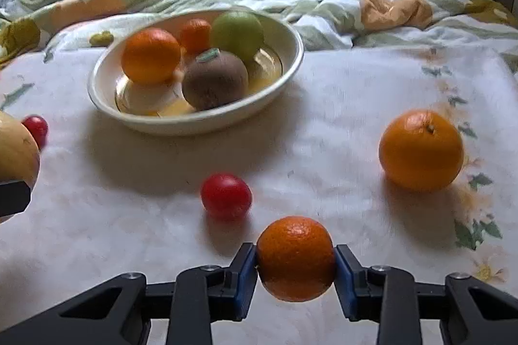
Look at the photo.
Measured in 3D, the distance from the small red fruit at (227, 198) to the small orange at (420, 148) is 0.118 m.
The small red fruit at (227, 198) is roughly 0.031 m across.
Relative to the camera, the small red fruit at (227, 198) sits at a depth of 0.206 m.
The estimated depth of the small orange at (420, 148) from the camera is 0.207 m.
